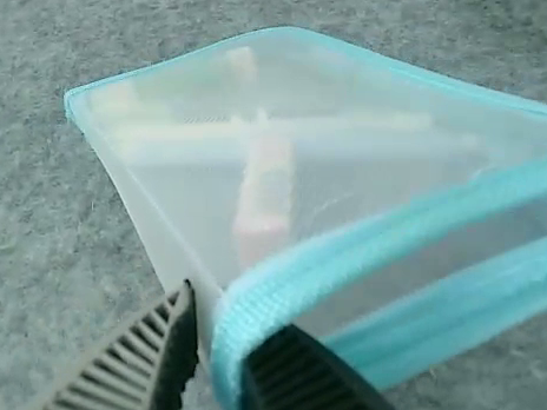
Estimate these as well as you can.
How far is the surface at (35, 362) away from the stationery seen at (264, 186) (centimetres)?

11.6

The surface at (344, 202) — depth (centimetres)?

20.3

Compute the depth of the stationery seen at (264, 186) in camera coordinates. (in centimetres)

21.3

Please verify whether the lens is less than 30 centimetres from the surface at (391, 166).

yes

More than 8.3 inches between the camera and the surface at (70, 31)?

yes

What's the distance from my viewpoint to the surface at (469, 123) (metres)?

0.223

